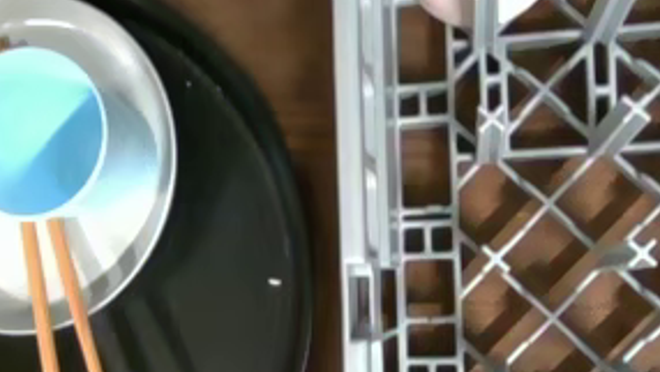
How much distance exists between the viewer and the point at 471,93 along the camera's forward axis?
375mm

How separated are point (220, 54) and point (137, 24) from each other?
58mm

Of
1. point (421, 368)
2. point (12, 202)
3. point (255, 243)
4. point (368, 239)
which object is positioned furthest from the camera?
point (255, 243)

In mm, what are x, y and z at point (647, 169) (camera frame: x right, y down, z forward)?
(149, -7, 356)

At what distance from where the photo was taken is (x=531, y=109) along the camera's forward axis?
0.36m

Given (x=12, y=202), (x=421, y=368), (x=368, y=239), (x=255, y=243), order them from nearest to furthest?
(x=368, y=239), (x=12, y=202), (x=421, y=368), (x=255, y=243)

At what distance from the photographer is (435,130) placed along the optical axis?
1.258ft

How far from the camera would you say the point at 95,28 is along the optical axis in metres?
0.41

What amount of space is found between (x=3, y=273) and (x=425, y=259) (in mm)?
240

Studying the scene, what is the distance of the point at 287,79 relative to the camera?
1.343 ft

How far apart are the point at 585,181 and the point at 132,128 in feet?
0.72

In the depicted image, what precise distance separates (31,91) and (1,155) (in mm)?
34

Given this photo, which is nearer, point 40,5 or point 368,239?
point 368,239

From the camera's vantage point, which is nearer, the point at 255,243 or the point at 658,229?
the point at 658,229

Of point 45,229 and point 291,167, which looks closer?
point 291,167

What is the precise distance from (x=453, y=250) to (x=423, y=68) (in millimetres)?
94

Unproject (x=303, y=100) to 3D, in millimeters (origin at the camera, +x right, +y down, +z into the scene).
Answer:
(-14, -44, 406)

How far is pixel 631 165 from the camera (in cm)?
35.6

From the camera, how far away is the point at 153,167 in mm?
396

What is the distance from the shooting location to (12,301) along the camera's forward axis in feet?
1.37

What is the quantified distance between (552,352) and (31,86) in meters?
0.28

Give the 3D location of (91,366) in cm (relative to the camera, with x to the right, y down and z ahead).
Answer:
(-12.3, 9.3, 37.7)

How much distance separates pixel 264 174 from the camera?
0.40 meters
